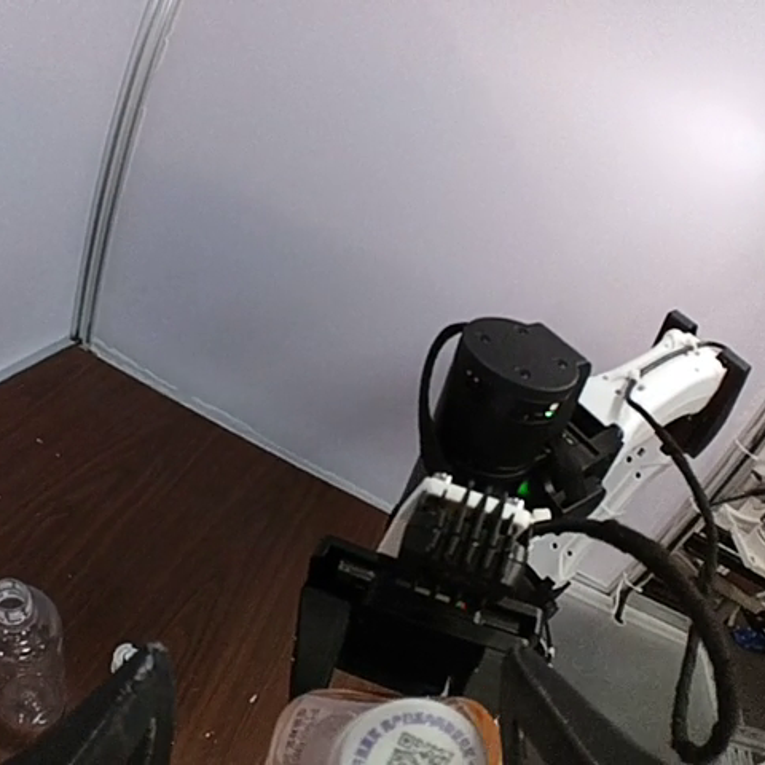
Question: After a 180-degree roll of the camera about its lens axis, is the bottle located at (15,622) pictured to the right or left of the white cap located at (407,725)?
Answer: right

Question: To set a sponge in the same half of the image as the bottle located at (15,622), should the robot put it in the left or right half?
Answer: left

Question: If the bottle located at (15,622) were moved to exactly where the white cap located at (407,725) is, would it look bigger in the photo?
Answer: yes

